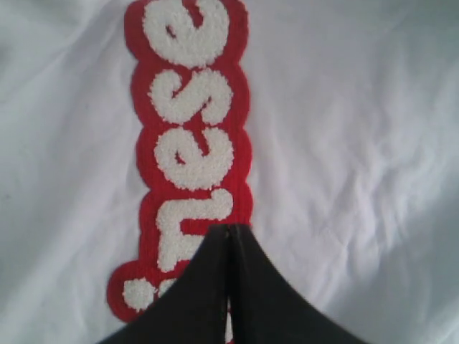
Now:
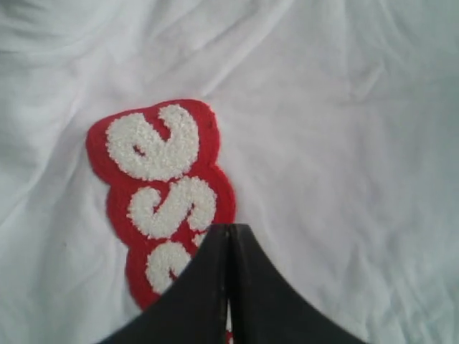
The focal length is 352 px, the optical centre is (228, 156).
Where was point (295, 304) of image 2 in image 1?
on the gripper
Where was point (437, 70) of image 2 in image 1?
out of view
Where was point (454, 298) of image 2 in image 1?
out of view
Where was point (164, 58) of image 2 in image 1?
out of view
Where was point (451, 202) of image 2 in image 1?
out of view
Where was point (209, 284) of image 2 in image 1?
on the gripper
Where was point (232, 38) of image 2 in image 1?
out of view
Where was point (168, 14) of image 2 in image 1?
out of view
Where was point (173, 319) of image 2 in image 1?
on the gripper
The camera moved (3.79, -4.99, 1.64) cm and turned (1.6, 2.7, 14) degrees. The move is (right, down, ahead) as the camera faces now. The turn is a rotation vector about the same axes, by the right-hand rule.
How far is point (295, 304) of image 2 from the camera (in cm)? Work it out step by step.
Same point in image 1: it moves with the camera, so can't triangulate
Depth ≈ 7.2 cm
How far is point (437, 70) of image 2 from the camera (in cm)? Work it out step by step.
Same point in image 1: out of view, so can't triangulate
Depth ≈ 21.5 cm
